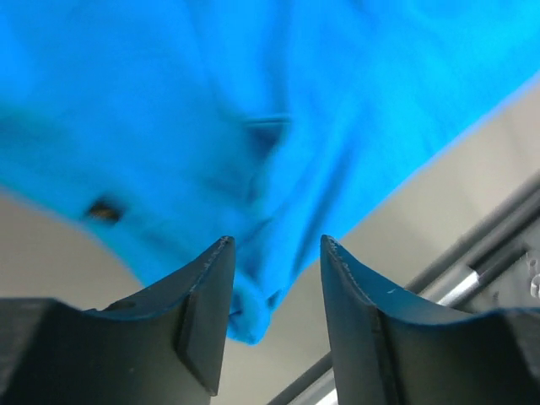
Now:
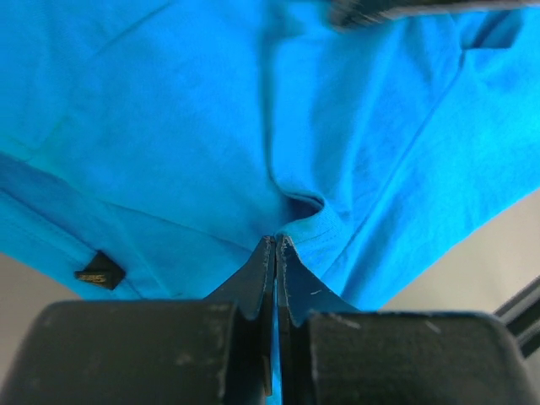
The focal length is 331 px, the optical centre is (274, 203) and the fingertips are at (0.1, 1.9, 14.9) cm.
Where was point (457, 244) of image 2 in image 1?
[421, 168]
